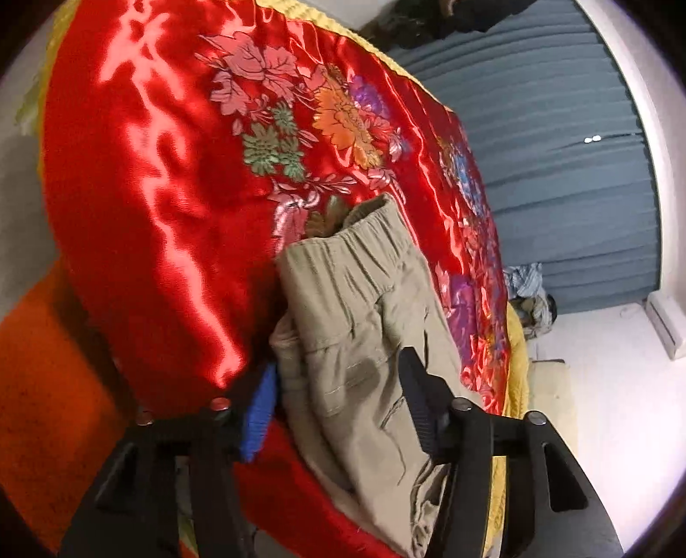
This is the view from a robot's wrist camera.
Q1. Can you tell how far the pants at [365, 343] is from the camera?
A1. Approximately 4.7 in

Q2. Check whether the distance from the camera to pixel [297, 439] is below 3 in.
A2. No

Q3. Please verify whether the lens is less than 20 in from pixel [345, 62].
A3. Yes

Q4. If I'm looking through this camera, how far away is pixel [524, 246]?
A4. Approximately 76.1 in

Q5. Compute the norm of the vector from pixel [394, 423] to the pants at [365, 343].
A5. Approximately 2.0 in

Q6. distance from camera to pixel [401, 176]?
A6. Approximately 11.6 in

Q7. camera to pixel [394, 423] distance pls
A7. Approximately 4.9 in

